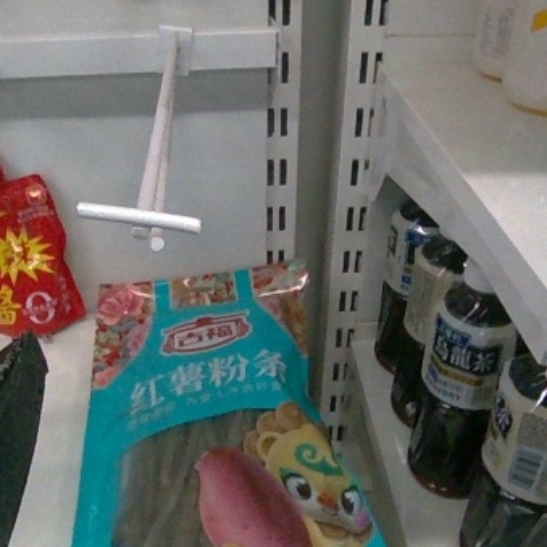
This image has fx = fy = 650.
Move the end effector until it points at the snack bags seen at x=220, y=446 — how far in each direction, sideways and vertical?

25 mm to the left; 286 mm down.

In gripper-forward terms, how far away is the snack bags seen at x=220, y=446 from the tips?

About 222 mm.

